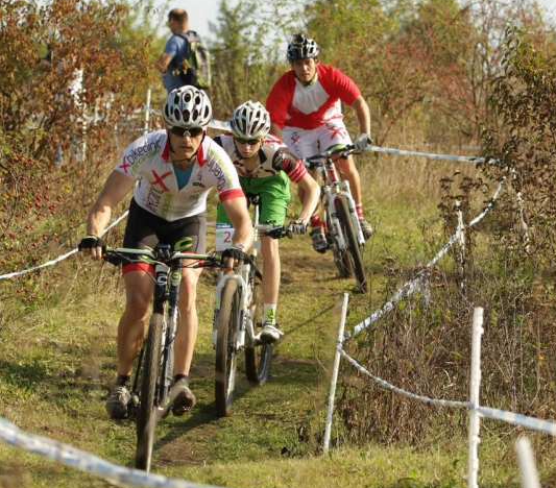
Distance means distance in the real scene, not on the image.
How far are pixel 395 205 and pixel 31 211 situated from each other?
1172 cm

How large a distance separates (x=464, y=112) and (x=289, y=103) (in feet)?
44.6

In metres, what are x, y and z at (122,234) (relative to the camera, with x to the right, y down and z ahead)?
(-1.55, -0.10, 21.57)

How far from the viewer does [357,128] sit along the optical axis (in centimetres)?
3229

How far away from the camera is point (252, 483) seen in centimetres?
1139

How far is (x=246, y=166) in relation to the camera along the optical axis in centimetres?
1617

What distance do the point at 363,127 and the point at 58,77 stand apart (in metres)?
3.03

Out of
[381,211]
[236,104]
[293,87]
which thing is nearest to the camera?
[293,87]

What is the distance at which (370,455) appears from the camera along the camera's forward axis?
39.4 ft

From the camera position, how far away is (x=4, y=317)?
16.0m

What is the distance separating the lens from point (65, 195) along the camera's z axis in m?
20.8

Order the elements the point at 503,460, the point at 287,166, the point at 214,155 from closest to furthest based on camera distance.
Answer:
the point at 503,460 < the point at 214,155 < the point at 287,166

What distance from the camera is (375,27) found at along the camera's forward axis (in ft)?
123

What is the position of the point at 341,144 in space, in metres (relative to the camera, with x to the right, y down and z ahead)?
(0.62, -0.97, 21.09)

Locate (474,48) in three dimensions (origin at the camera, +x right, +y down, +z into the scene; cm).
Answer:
(312, -311, 3447)

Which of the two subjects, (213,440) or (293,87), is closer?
(213,440)

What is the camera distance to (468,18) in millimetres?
36158

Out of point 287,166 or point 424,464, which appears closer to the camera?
point 424,464

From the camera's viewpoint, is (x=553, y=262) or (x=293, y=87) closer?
(x=553, y=262)

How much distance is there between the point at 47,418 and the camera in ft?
46.0

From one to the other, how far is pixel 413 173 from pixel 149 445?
63.4 ft

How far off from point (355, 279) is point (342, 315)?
31.3 feet

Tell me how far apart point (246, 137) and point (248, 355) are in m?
1.62
